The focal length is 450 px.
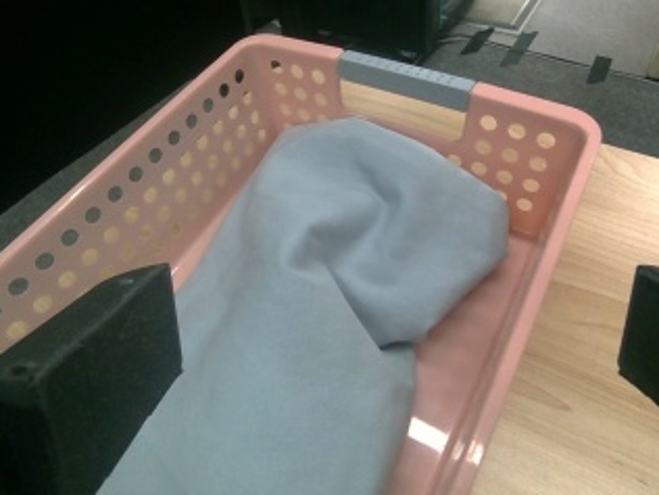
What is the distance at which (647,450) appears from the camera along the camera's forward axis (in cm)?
19.4

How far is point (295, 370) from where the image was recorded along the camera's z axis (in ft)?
0.630

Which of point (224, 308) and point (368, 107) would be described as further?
point (368, 107)

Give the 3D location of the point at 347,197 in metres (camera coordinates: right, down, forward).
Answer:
(0.010, -0.027, 0.246)

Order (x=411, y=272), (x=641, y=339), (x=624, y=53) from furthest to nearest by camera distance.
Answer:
(x=624, y=53) → (x=411, y=272) → (x=641, y=339)

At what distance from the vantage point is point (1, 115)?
101.9 centimetres

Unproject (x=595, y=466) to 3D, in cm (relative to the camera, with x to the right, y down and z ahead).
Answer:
(11.9, 9.8, 19.4)

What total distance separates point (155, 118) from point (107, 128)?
1094mm

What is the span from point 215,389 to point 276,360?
2.9 centimetres

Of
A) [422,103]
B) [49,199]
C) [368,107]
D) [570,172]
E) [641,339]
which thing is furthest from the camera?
[49,199]

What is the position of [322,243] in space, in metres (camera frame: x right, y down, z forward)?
(-0.003, -0.002, 0.228)

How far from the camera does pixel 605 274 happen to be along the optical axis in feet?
0.806

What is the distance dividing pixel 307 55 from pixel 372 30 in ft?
4.117

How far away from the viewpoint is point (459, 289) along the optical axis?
226mm

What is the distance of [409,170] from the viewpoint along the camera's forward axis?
0.801 ft

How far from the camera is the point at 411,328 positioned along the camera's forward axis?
220 millimetres

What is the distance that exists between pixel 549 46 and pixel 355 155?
58.31 inches

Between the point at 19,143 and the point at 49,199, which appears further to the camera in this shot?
the point at 49,199

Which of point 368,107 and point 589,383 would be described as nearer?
point 589,383

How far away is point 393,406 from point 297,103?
197 millimetres

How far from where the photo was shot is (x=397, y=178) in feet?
0.800

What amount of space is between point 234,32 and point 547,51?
3.205 ft

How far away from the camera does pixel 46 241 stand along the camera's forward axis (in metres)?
0.215
